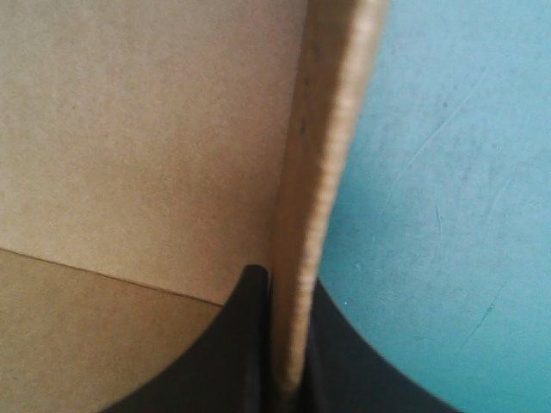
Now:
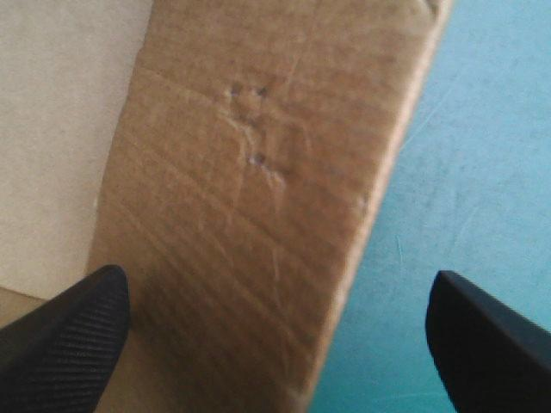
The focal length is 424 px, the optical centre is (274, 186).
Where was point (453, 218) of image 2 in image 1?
[487, 190]
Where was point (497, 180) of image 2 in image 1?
[526, 156]
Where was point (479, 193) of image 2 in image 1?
[510, 167]
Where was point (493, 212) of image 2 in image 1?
[524, 184]
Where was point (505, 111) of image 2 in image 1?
[531, 96]
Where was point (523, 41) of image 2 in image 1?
[544, 36]
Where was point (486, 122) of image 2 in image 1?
[514, 106]
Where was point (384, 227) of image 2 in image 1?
[425, 198]
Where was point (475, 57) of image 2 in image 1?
[502, 51]
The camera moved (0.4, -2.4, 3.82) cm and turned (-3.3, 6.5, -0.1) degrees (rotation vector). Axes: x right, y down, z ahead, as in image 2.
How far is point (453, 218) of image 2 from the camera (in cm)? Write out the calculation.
In image 1: (487, 190)
Lens distortion: small
With the camera's turn undone = (487, 190) rotated by (3.3, -6.5, 0.1) degrees = (430, 166)
Parallax in y = 166 - 218 = -52 px
Pixels from centre = 166 - 186 = -20 px
Depth = (focal length * move down - pixels from centre * move ahead) / parallax = (424 * (-2.4) - (-20) * 3.82) / (-52) = (-1017.6 - (-76.4)) / (-52) = -941.2 / (-52) = 18.1 cm
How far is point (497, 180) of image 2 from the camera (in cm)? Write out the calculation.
In image 1: (526, 156)
Lens distortion: small
With the camera's turn undone = (526, 156) rotated by (3.3, -6.5, 0.1) degrees = (466, 134)
Parallax in y = 134 - 180 = -46 px
Pixels from centre = 134 - 186 = -52 px
Depth = (focal length * move down - pixels from centre * move ahead) / parallax = (424 * (-2.4) - (-52) * 3.82) / (-46) = (-1017.6 - (-198.64)) / (-46) = -818.96 / (-46) = 17.8 cm
